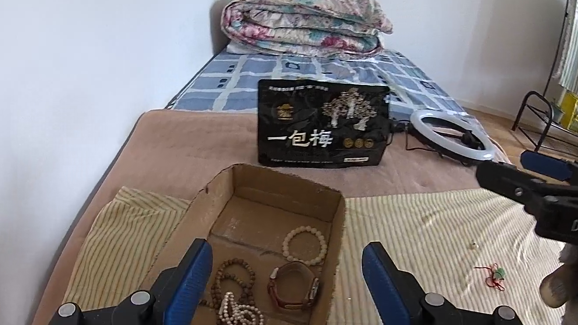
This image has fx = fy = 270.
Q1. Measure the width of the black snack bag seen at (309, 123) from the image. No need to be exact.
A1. 15cm or so.

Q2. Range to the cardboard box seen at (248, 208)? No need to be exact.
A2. About 39cm from the camera.

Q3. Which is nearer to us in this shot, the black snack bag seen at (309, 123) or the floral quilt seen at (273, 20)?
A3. The black snack bag, by the look of it.

